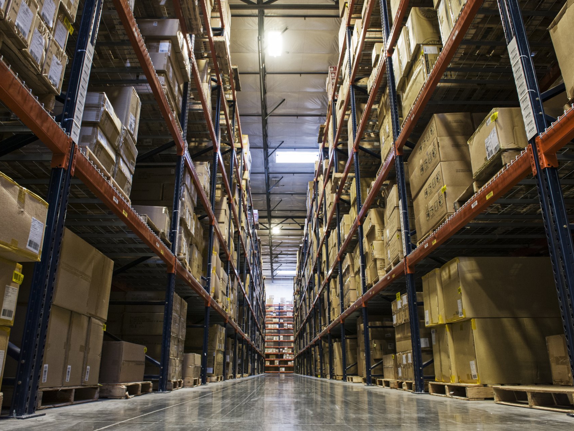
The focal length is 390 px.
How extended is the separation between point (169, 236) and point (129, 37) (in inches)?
101

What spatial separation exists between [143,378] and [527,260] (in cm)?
468

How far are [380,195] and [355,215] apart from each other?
621 mm

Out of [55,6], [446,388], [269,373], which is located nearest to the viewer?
[55,6]

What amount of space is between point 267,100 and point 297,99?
3.57 ft

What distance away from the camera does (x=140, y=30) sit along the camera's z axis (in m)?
4.82

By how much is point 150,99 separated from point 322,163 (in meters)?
8.00

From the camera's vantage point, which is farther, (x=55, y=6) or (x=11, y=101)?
(x=55, y=6)

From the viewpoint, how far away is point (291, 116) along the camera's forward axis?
14837 millimetres

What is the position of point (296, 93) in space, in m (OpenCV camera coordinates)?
(0.32, -4.35, 13.97)

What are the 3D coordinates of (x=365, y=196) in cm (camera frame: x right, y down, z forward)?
(160, -38, 799)

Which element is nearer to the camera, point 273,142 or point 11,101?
point 11,101

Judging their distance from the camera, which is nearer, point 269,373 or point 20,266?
point 20,266

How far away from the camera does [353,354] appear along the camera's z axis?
9821 mm

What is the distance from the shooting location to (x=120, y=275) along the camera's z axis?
20.9ft

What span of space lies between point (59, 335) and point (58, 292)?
0.36m

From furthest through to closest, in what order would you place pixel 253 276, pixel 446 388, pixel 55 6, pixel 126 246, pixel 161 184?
pixel 253 276, pixel 161 184, pixel 126 246, pixel 446 388, pixel 55 6

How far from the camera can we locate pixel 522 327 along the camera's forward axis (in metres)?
3.71

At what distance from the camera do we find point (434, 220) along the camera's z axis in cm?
444

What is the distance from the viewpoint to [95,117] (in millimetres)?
3308

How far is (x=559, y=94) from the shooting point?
371 centimetres

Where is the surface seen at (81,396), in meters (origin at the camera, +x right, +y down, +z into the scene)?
(-1.85, 1.62, 3.48)

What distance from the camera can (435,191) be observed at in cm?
439
